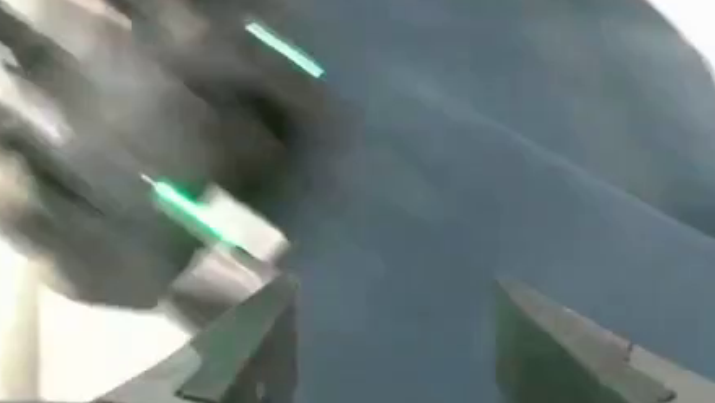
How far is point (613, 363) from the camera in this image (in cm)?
6.9

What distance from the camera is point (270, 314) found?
0.275 feet

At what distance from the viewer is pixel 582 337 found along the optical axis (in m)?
0.078

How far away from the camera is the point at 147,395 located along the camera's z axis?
0.058 metres

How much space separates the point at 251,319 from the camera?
0.080 metres

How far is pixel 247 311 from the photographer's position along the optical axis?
0.276 feet

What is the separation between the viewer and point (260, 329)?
3.06 inches

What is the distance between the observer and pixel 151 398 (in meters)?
0.058

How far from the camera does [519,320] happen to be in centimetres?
8.8
